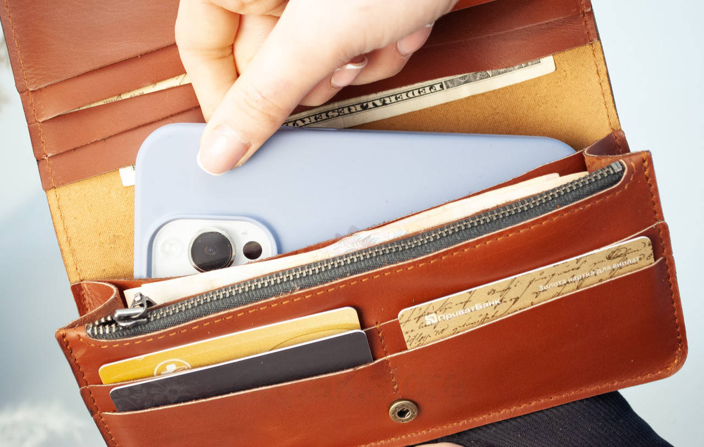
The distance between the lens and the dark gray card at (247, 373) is 9.0 inches.
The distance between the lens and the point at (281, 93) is 9.5 inches.
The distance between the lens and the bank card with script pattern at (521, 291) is 9.0 inches.
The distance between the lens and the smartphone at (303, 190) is 10.2 inches.
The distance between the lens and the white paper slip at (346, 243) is 9.5 inches.
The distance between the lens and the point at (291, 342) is 9.0 inches.
